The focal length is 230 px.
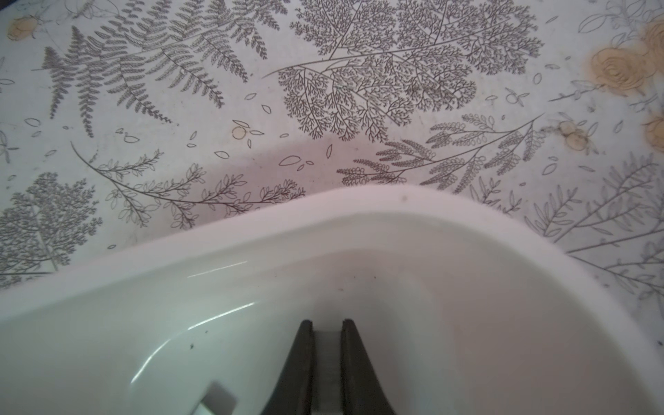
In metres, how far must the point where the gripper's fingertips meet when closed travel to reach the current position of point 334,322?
0.007

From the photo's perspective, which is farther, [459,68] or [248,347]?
[459,68]

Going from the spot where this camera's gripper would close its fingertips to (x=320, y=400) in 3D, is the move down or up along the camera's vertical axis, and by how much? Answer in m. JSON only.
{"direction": "down", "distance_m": 0.024}

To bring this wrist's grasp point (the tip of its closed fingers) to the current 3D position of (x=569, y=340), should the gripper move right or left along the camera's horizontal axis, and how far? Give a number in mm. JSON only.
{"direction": "right", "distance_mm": 48}

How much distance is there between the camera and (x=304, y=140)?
124 mm

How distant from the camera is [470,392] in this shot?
0.088 metres

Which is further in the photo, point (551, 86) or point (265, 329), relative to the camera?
point (551, 86)

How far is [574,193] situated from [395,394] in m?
0.122

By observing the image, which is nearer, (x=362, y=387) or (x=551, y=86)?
(x=362, y=387)

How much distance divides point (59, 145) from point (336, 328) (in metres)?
0.172

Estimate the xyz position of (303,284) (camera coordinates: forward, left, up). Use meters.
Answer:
(0.102, 0.011, -0.034)

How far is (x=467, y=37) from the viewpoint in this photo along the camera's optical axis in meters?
0.137

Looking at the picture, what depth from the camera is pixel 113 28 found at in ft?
0.476

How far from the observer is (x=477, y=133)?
0.400 ft

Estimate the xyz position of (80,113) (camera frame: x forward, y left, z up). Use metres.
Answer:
(0.131, 0.140, 0.047)

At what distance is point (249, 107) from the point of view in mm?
129

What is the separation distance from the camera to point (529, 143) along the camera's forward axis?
120 mm

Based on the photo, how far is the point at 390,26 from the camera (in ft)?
0.459

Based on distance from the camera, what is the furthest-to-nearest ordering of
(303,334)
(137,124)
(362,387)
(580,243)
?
(137,124)
(580,243)
(303,334)
(362,387)

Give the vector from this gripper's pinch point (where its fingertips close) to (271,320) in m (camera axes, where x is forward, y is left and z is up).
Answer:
(0.006, 0.023, 0.003)

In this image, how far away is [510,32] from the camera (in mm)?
137

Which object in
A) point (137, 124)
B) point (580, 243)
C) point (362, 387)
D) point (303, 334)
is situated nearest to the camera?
point (362, 387)

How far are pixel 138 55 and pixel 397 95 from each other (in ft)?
0.509

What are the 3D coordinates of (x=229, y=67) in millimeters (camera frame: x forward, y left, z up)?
(136, 57, 74)

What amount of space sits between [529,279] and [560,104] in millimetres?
132

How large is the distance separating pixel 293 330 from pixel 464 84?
0.148 meters

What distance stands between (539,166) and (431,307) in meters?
0.088
